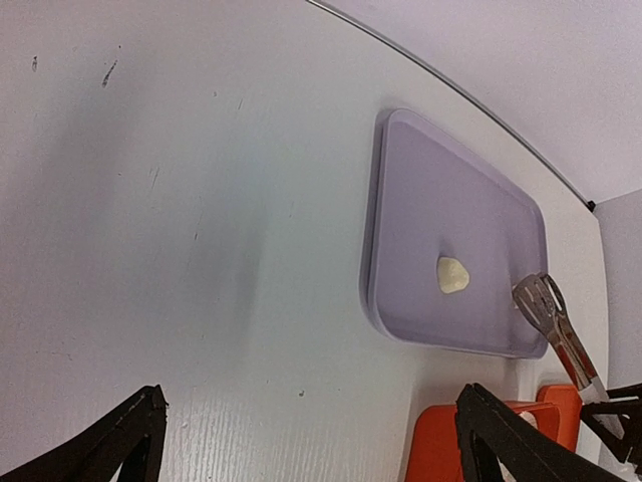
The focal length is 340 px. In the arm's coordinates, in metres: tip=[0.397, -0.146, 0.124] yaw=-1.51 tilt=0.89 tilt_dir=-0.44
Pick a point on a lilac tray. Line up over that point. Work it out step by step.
Lilac tray: at (446, 203)
Spot straight below the gripper: (213, 373)
Gap right in the image ≈ 0.216 m
Gap up in the image ≈ 0.151 m
Image right, in the arm's axes = (cos(yaw), sin(yaw)) = (cos(-1.51), sin(-1.51)) = (0.061, -0.998)
Image up, in the arm's axes = (-sin(yaw), cos(yaw)) = (0.998, 0.061)
Move = gap right * image right + gap up * image up = 0.216 * (0.061, -0.998) + 0.151 * (0.998, 0.061) = (0.164, -0.206) m
New position = tip + move = (0.397, -0.146) + (0.164, -0.206) = (0.561, -0.352) m
Length of the move = sqrt(0.164^2 + (-0.206)^2) = 0.263 m
Lined up before the move (within 0.02 m)? 0.263 >= 0.02, so no
